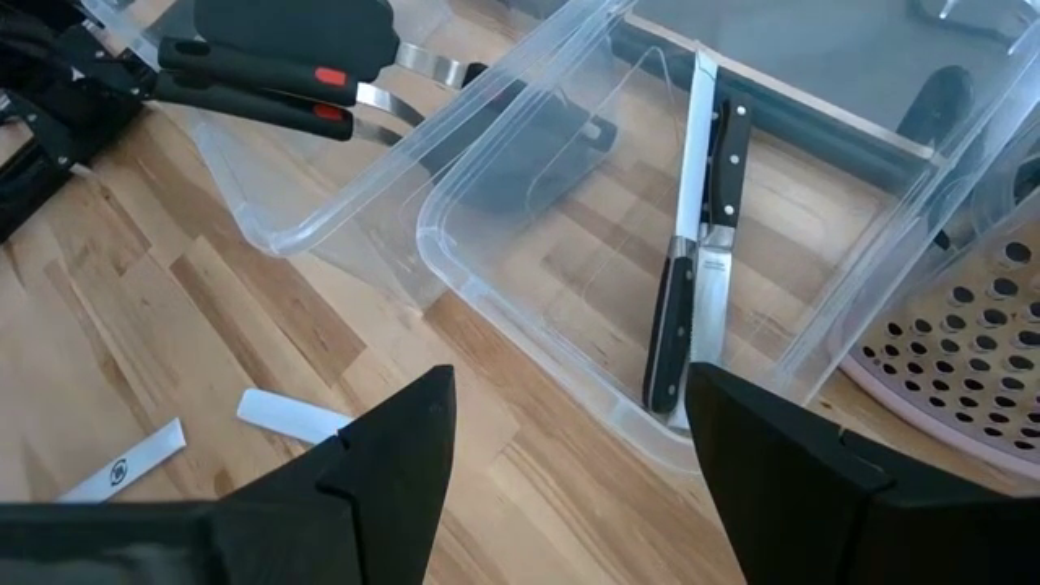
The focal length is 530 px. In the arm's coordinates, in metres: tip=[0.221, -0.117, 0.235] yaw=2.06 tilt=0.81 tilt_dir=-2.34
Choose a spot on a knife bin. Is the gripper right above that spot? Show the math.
Knife bin: pixel (537, 327)
Where the gripper would land: (640, 441)
Offset right in the picture ≈ -0.040 m
Offset up in the picture ≈ 0.050 m
Picture right, in the arm's axes = (cos(yaw), sin(yaw)) = (cos(2.06), sin(2.06)) = (-0.470, 0.883)
Picture up, in the arm's axes = (-sin(yaw), cos(yaw)) = (-0.883, -0.470)
Move = offset right · picture right + offset up · picture up = -0.040 · (-0.470, 0.883) + 0.050 · (-0.883, -0.470) = (-0.025, -0.059) m
Target = tip + move = (0.221, -0.117) + (-0.025, -0.059) = (0.196, -0.176) m
Length of the move = √((-0.025)² + (-0.059)²) = 0.064 m
Lined up (within 0.02 m)? 0.064 ≥ 0.02, so no
